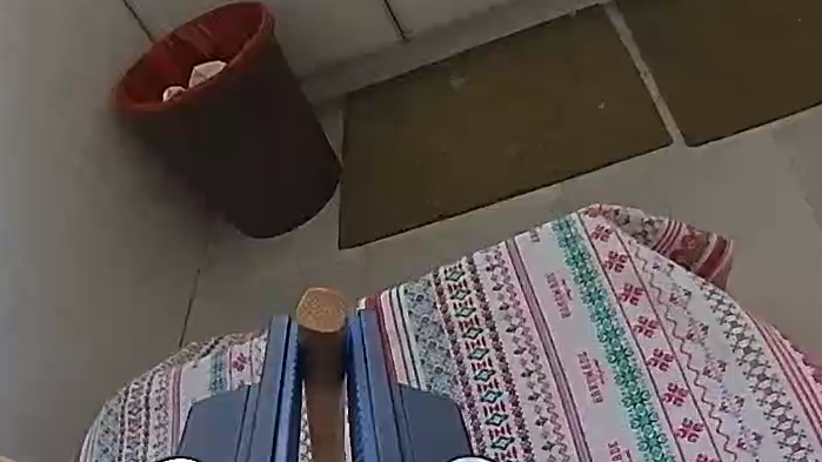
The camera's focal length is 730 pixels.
Input: 43 centimeters wide hole, the orange-rimmed bin at pixel x=242, y=134 pass or not
a: Yes
b: No
Output: a
Input: Camera distance of the orange-rimmed bin at pixel x=242, y=134?
a: 102.9 centimeters
b: 22.3 centimeters
c: 47.8 centimeters
d: 10.3 centimeters
Output: a
Input: How long do you think the orange-rimmed bin at pixel x=242, y=134 is?
a: 65.1 centimeters
b: 114.7 centimeters
c: 37.0 centimeters
Output: c
